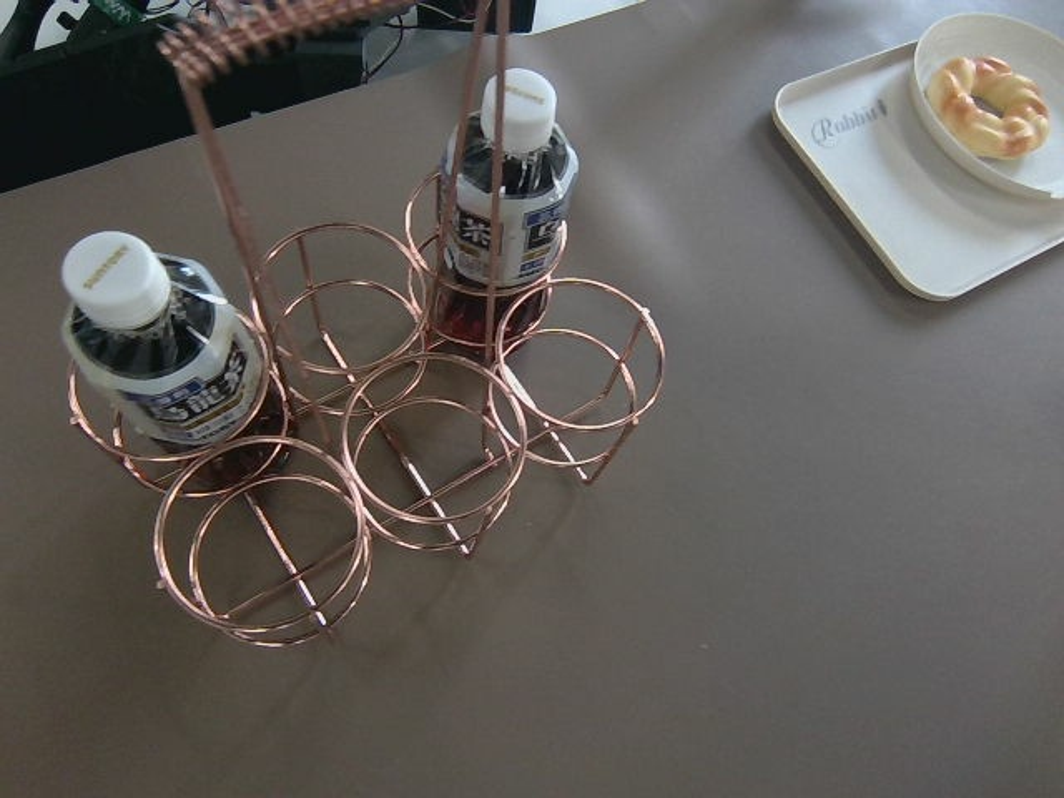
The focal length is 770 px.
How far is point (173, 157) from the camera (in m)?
0.533
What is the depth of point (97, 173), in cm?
51.9
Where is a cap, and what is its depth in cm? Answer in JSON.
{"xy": [117, 278], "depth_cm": 25.9}
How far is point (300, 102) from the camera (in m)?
0.601
